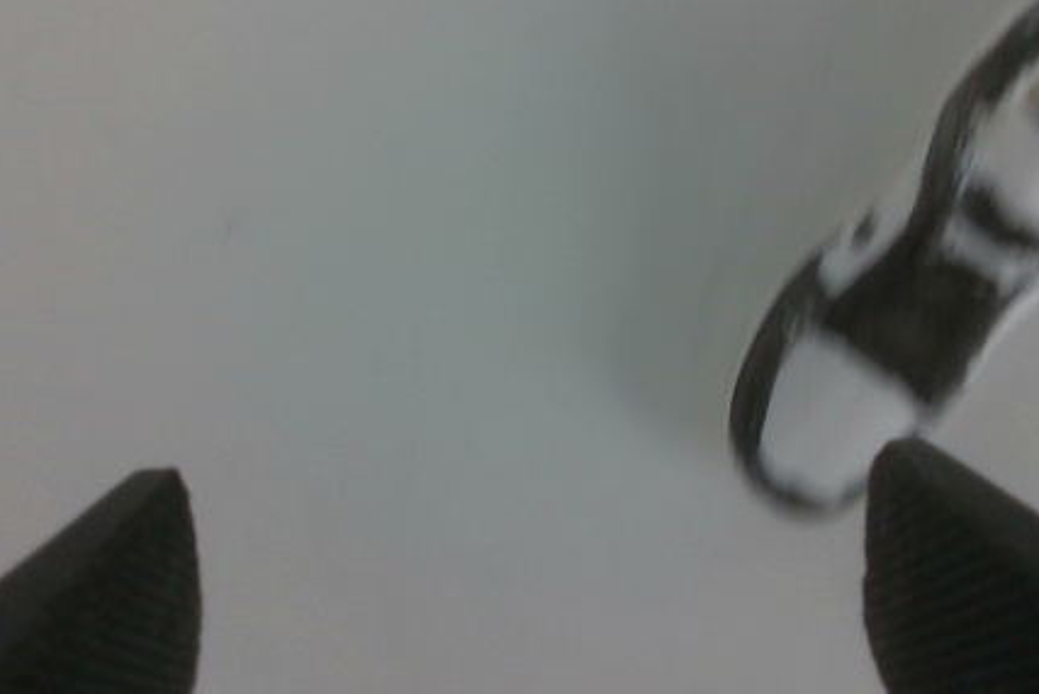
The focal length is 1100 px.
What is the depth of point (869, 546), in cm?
11.8
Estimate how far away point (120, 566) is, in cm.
9.7
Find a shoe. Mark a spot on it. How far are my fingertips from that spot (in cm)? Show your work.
Where the fingertips would meet: pixel (539, 543), depth ≈ 11.9 cm
Shoe: pixel (896, 305), depth ≈ 28.5 cm
Ahead = object depth − fingertip depth = 28.5 − 11.9 = 16.6 cm
Right of the fingertips ≈ 9.7 cm
Down from the fingertips ≈ -1.8 cm
Total distance = √(ahead² + right² + down²) = √(16.6² + 9.7² + (-1.8)²) = 19.3 cm
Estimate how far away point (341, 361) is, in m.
0.356
